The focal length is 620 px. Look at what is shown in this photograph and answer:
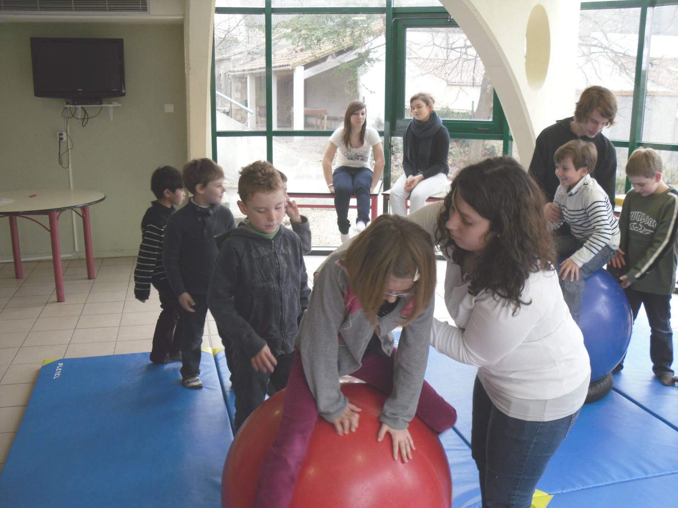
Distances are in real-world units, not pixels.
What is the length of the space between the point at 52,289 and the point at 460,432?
14.0 feet

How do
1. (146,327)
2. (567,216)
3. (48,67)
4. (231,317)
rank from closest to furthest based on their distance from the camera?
1. (231,317)
2. (567,216)
3. (146,327)
4. (48,67)

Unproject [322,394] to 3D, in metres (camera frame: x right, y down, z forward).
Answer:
(-0.05, 0.40, 1.79)

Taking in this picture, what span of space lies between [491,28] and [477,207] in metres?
4.09

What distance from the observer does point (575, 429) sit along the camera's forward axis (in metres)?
3.23

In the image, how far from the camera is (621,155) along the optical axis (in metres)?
6.48

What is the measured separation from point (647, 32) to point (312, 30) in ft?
11.2

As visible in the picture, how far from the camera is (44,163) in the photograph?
671 centimetres

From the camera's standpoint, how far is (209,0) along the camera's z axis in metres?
5.57

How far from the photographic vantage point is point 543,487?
2725 millimetres

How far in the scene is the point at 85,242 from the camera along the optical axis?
20.2ft

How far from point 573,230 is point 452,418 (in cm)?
173

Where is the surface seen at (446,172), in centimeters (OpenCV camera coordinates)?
(106, -80, 612)

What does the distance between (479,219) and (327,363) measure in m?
0.59

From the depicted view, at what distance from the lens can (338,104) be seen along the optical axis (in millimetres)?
7129

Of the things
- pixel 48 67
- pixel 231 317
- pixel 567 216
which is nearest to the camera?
pixel 231 317

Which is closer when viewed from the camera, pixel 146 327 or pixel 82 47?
pixel 146 327

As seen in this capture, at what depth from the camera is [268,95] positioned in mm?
6977

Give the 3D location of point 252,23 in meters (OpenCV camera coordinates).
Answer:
(-0.94, -2.51, 6.79)

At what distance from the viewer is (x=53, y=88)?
20.9 feet

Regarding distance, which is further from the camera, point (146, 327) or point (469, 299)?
point (146, 327)

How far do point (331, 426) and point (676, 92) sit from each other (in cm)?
565
